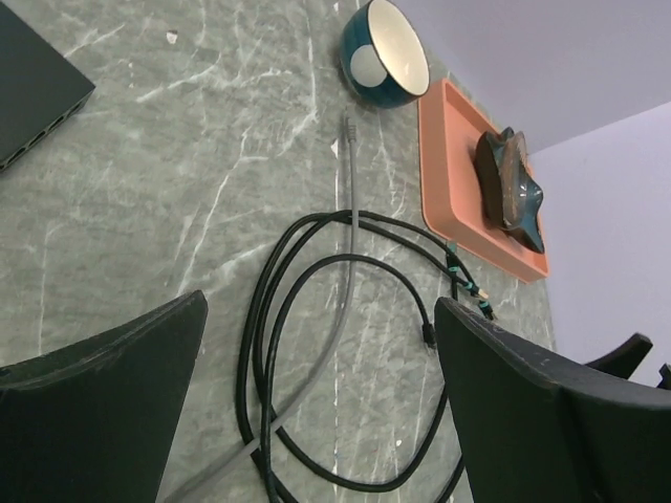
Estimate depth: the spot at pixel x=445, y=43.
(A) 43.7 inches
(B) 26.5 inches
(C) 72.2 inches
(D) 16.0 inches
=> (B) 26.5 inches
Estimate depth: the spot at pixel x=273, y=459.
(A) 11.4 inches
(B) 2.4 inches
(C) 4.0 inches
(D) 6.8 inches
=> (A) 11.4 inches
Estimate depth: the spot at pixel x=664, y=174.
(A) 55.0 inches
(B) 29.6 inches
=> (B) 29.6 inches
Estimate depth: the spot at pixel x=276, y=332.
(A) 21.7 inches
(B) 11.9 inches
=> (B) 11.9 inches
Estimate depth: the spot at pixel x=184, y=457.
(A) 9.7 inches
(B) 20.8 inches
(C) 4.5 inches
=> (A) 9.7 inches
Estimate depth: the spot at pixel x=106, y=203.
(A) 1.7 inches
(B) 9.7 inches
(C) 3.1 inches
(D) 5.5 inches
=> (B) 9.7 inches
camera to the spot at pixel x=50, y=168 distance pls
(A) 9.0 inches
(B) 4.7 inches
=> (A) 9.0 inches
